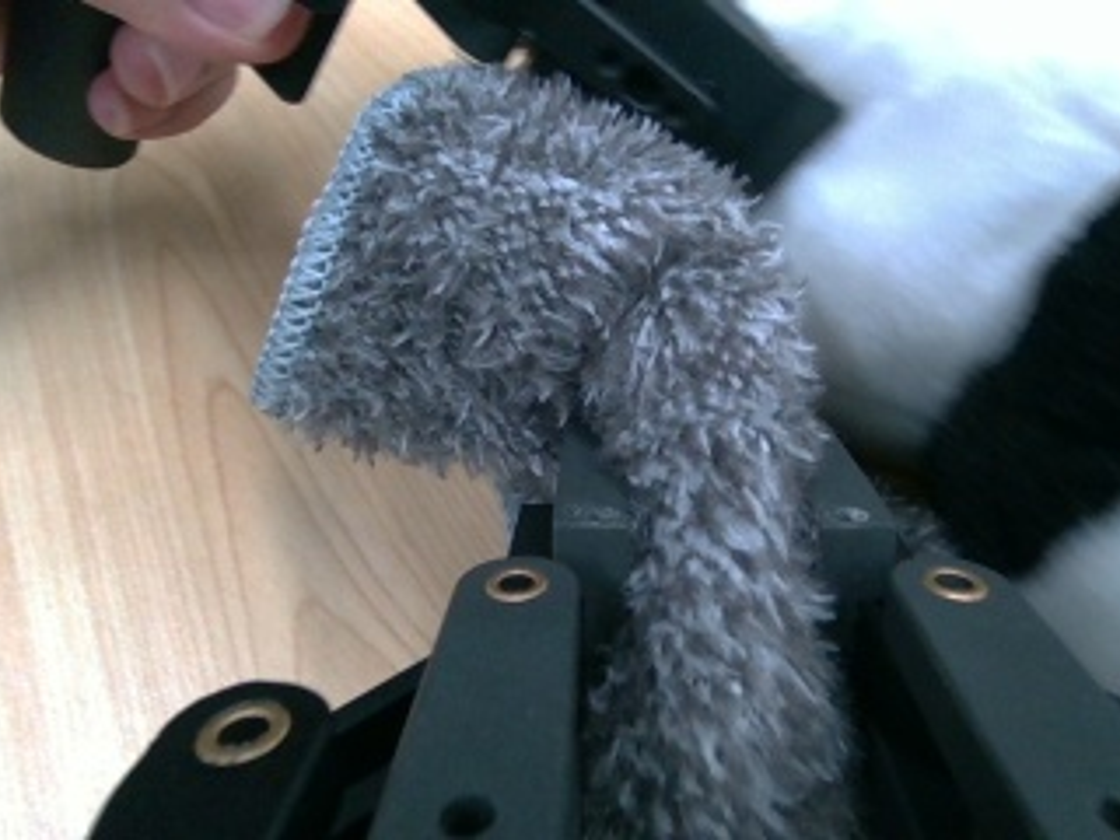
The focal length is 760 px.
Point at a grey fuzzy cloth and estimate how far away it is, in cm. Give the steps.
Location: (540, 281)
Edges: (364, 117), (848, 751)
Apparent span = √((848 - 364)² + (751 - 117)²) = 798 px
True span ≈ 9.4 cm
Distance from the camera = focal length · true span / apparent span = 760 · 9.4 / 798 = 9.0 cm
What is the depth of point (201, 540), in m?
0.151
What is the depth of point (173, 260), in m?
0.188
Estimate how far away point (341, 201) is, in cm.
9.6
